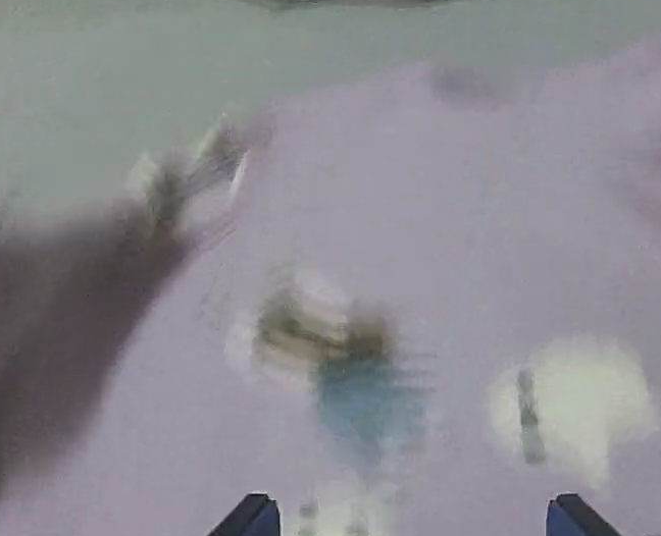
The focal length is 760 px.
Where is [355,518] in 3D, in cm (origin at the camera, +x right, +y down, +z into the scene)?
(0.8, 8.7, 25.7)

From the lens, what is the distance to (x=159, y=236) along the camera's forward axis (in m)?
0.39

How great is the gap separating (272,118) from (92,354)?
209mm

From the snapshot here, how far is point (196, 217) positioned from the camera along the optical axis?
416mm

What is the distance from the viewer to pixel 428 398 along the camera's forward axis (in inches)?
11.45

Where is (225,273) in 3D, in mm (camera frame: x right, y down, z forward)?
(-52, 2, 375)

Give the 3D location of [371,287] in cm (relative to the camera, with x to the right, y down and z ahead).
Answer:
(1.9, 0.9, 34.5)

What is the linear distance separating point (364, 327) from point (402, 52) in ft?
1.04

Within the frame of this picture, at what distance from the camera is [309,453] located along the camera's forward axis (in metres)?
0.28

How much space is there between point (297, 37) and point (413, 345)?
40.5cm

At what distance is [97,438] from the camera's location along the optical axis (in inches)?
12.09

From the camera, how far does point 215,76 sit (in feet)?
1.99

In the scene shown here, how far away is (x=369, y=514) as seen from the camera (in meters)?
0.26

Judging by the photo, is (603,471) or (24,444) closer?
(603,471)

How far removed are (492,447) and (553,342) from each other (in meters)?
0.06

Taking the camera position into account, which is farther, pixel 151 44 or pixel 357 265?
pixel 151 44

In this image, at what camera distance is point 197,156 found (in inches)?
17.92

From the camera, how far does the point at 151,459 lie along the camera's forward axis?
29.5 centimetres

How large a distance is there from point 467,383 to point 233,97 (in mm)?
349

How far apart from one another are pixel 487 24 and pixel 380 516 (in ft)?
1.48

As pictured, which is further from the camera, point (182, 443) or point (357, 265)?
point (357, 265)

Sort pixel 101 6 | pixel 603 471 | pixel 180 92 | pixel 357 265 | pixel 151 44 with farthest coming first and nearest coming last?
pixel 101 6 → pixel 151 44 → pixel 180 92 → pixel 357 265 → pixel 603 471

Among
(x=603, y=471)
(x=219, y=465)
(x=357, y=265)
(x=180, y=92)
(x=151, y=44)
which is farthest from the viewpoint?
(x=151, y=44)
